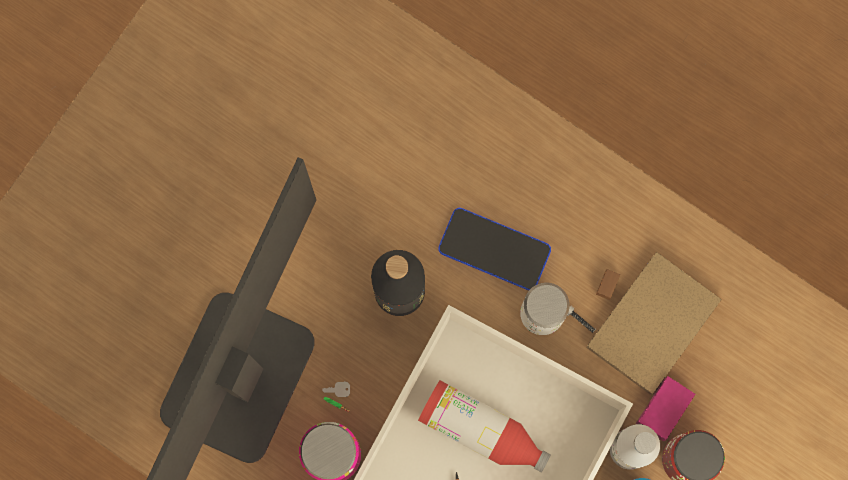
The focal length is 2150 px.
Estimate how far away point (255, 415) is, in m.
3.189
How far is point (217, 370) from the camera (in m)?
2.906
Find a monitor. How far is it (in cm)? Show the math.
Location: (233, 368)
Opposite edges: (206, 310), (308, 358)
Span in the image = sqrt((308 - 206)^2 + (358 - 310)^2) = 113 px
True span ≈ 16.9 cm
Depth = focal length * true span / span in the image = 2150 * 16.9 / 113 = 321.5 cm
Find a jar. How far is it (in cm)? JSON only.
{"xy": [693, 456], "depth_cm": 304.8}
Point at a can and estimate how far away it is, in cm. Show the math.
Location: (544, 308)
Opposite edges: (532, 332), (556, 285)
Span in the image = sqrt((556 - 532)^2 + (332 - 285)^2) = 53 px
True span ≈ 8.1 cm
Depth = focal length * true span / span in the image = 2150 * 8.1 / 53 = 328.6 cm
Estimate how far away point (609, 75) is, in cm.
388.7
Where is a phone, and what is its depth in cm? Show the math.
Location: (494, 249)
Opposite edges: (446, 229), (543, 269)
Span in the image = sqrt((543 - 446)^2 + (269 - 229)^2) = 105 px
True span ≈ 15.7 cm
Depth = focal length * true span / span in the image = 2150 * 15.7 / 105 = 321.5 cm
